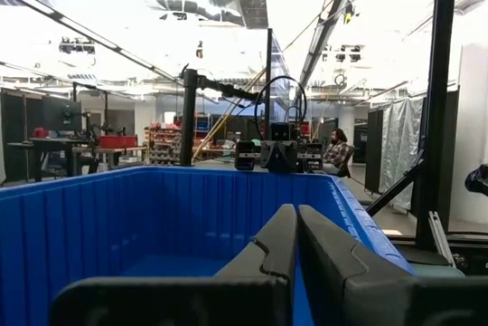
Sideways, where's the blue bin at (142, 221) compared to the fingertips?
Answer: 19.1cm to the left.
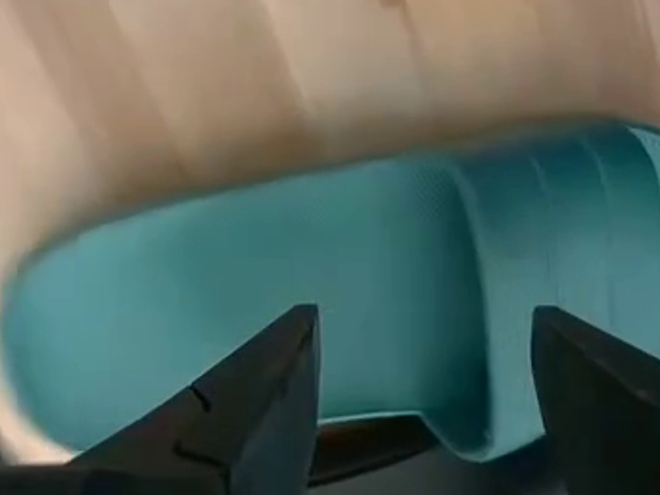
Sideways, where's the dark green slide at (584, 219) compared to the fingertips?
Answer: 5.0cm to the right.
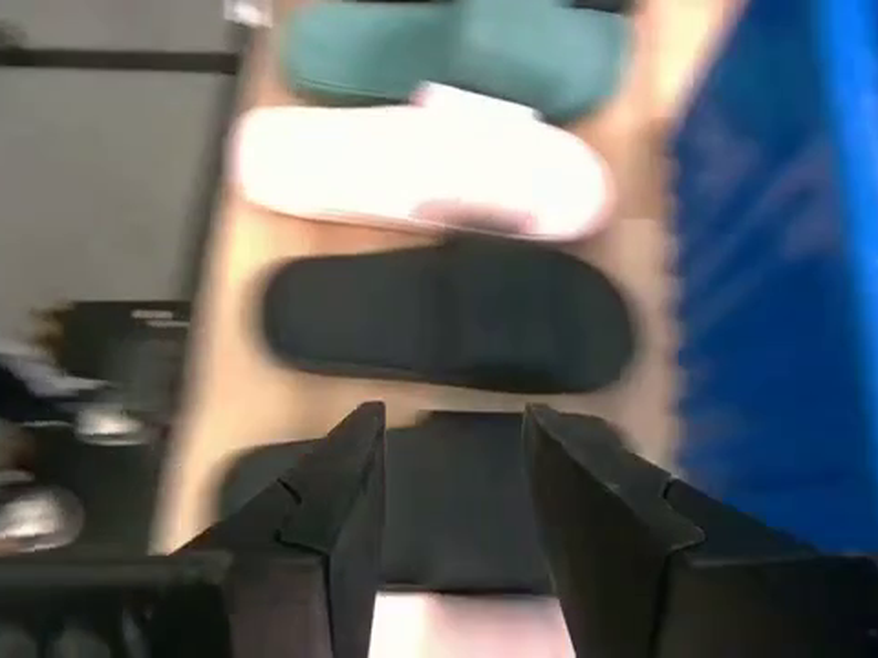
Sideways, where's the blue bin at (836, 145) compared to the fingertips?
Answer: 13.7cm to the right.
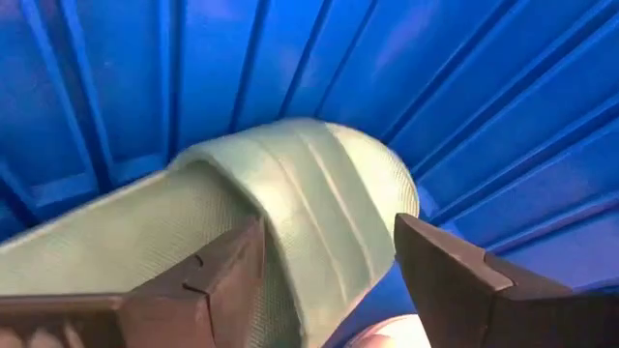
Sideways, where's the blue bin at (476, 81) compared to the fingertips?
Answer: 7.3cm to the right.
